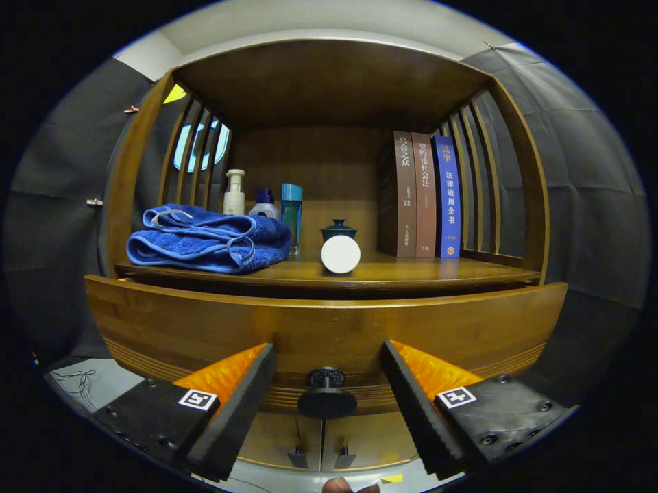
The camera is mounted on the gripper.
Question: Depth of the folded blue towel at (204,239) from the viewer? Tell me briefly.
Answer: Looks like 20.0 cm.

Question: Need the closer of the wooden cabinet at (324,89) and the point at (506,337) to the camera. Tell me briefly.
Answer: That would be the point at (506,337).

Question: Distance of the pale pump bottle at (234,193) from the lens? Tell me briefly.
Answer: It's roughly 39.0 cm from the lens.

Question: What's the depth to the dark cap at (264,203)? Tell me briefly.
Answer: I'd say 40.9 cm.

